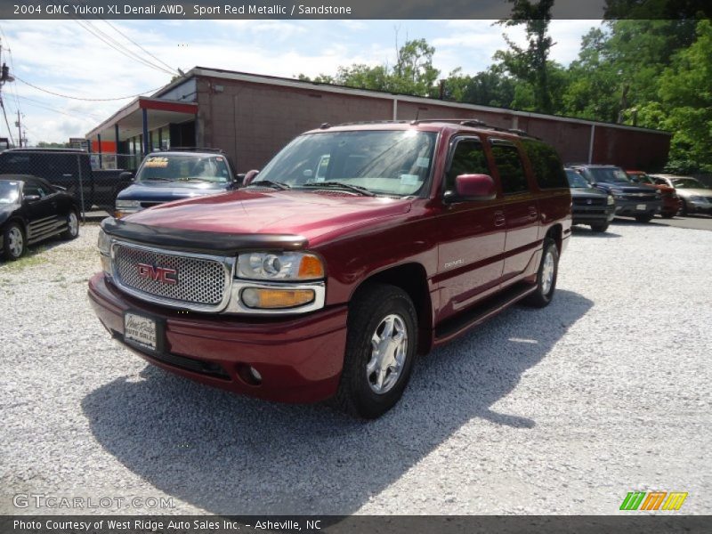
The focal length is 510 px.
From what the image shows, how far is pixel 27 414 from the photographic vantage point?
10.5 feet

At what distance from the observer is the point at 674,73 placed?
31641 millimetres

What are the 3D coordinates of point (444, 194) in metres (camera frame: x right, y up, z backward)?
(0.62, 0.51, -3.57)

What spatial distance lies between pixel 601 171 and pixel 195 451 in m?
16.2

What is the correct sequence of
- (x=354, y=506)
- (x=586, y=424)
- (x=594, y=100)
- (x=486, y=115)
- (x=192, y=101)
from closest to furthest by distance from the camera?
(x=354, y=506) → (x=586, y=424) → (x=192, y=101) → (x=486, y=115) → (x=594, y=100)

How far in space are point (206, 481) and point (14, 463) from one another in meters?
1.06

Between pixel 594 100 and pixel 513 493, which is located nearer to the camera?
pixel 513 493

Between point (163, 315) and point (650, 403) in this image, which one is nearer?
point (163, 315)

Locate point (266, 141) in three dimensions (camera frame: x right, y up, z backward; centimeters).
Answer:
(-319, 449, -1827)

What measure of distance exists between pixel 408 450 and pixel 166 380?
1.90 meters

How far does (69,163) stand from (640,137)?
33.8 metres

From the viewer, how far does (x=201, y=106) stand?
16.6 meters

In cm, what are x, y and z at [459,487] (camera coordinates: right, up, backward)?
(53, -112, -259)

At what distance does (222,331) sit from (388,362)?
1119 millimetres

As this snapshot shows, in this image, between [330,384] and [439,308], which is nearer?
[330,384]

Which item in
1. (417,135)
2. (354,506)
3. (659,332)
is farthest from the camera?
(659,332)

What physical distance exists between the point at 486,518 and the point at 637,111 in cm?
4868

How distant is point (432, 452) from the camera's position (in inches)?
114

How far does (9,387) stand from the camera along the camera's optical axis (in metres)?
3.57

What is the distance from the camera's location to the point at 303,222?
2762mm

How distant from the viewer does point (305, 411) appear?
3352 mm

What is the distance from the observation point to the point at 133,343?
2.99m

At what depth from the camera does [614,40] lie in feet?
166
